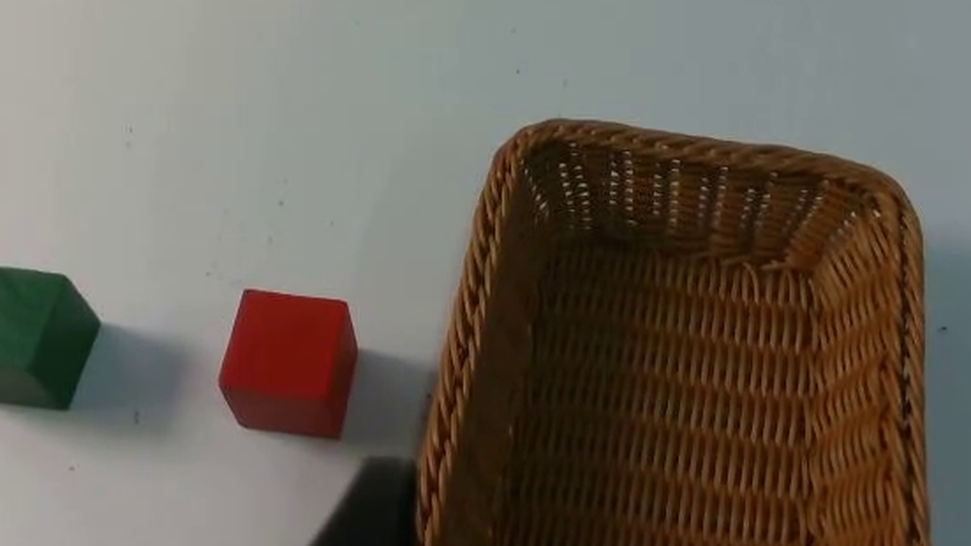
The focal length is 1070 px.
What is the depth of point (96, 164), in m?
0.602
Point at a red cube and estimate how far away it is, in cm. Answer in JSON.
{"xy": [288, 361], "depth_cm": 47.6}
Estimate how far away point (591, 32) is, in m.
0.640
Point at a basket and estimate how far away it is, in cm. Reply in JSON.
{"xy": [464, 376], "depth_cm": 45.7}
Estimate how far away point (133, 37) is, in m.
0.651
